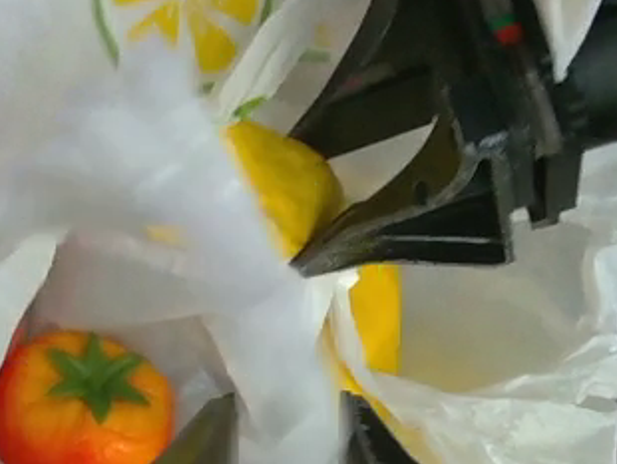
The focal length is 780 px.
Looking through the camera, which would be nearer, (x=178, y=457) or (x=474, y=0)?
(x=178, y=457)

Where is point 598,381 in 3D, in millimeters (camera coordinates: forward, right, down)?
(324, 121, 63)

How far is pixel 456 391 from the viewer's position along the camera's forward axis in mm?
356

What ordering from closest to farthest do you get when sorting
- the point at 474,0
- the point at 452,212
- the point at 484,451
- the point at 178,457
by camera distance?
1. the point at 178,457
2. the point at 474,0
3. the point at 452,212
4. the point at 484,451

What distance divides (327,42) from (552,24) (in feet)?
0.325

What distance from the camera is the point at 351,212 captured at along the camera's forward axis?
27.2 centimetres

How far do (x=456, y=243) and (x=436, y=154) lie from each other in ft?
0.194

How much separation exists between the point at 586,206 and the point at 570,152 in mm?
91

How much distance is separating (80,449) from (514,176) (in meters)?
0.191

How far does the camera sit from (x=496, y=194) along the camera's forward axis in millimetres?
229

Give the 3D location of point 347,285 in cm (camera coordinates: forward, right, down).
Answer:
(34.0, 1.7, 2.4)

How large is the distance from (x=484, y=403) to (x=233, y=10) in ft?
0.601

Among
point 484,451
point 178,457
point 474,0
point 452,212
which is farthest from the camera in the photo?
point 484,451

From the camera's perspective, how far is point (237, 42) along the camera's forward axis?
0.254 metres

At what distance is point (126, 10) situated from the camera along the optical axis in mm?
235

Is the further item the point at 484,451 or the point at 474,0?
the point at 484,451

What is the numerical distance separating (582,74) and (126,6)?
0.430 feet

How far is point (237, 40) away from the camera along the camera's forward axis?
254mm

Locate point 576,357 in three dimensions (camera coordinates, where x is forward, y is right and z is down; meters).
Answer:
(0.323, 0.111, 0.052)

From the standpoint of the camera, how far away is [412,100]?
29.1 cm

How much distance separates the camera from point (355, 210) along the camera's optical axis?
10.60 inches

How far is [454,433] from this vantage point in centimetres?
31.4
